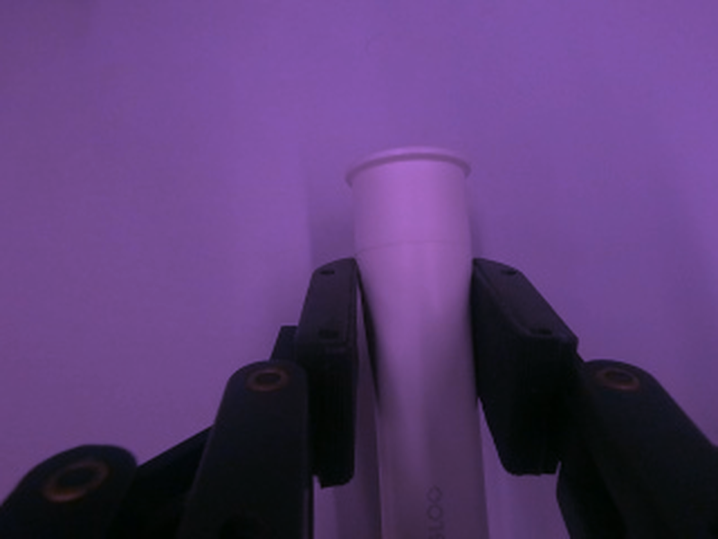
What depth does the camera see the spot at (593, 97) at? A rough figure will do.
Roughly 0.14 m.
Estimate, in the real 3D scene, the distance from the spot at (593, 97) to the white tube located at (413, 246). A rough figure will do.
Roughly 0.10 m.
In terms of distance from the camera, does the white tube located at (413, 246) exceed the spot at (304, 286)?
No.
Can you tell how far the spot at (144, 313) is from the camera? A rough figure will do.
Roughly 0.12 m.
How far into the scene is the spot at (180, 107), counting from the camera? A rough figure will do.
Roughly 0.13 m.
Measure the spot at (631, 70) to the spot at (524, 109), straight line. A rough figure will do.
Roughly 0.04 m.
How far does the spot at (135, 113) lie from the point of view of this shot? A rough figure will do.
Roughly 0.13 m.
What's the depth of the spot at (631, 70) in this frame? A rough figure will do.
Roughly 0.14 m.
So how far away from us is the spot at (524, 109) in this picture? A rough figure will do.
Roughly 0.14 m.
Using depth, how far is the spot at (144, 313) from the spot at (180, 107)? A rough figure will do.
Roughly 0.06 m.
